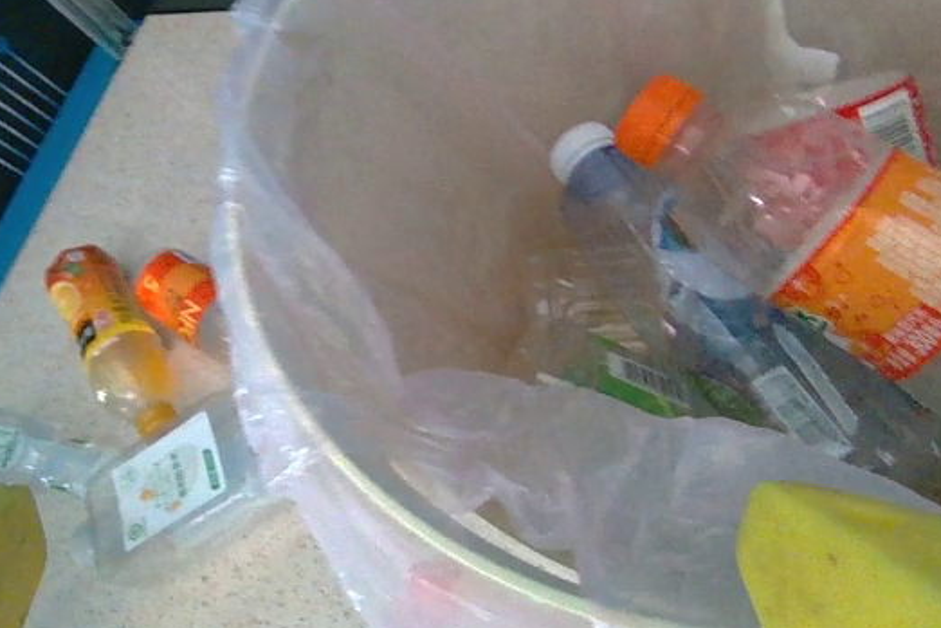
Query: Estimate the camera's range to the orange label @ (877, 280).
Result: 19.7 centimetres.
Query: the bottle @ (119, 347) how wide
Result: 5.5 centimetres.
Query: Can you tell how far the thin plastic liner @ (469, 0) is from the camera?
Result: 27.5 centimetres.
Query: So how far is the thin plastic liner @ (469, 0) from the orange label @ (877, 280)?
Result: 16.9 centimetres.
